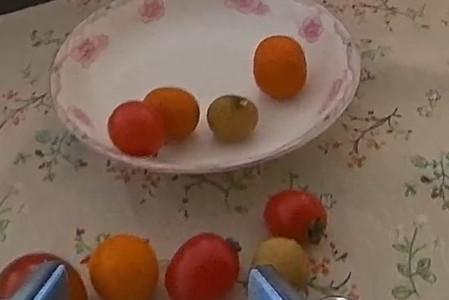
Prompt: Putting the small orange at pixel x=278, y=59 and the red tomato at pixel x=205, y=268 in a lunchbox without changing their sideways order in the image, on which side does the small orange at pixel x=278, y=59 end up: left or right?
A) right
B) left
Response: A) right

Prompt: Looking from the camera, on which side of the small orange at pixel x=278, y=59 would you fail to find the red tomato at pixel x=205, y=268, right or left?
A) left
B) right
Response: B) right

